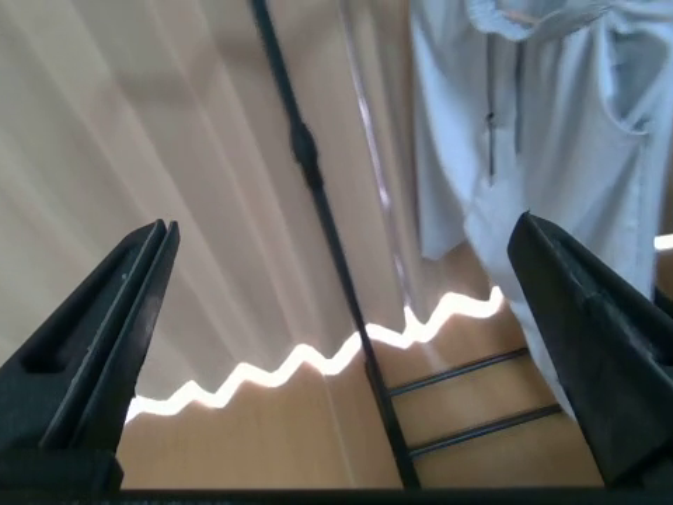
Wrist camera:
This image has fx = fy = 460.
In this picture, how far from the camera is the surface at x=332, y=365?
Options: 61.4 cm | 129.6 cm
129.6 cm
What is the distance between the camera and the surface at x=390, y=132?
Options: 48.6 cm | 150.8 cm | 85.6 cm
85.6 cm
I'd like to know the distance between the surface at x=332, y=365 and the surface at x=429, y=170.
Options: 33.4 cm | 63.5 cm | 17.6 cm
63.5 cm
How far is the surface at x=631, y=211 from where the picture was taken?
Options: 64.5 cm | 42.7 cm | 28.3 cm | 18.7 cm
42.7 cm
